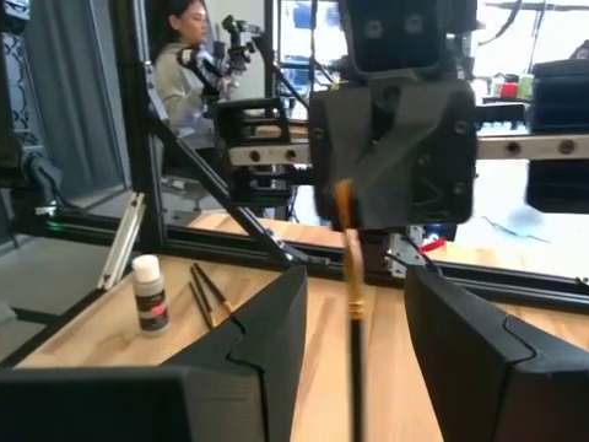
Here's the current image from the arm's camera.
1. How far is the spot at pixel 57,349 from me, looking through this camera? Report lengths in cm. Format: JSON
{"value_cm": 47.7}
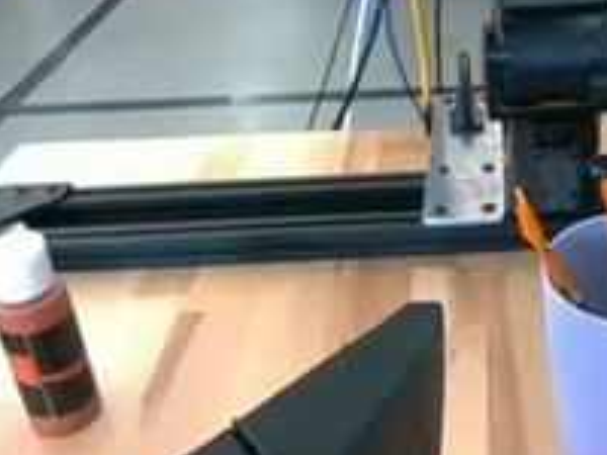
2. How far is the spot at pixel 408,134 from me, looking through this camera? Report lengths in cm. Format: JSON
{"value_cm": 73.2}
